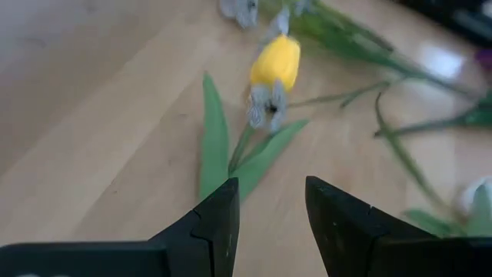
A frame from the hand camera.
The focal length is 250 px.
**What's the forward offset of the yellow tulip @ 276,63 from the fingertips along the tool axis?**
~8 centimetres

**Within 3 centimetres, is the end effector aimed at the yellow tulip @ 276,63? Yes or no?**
No

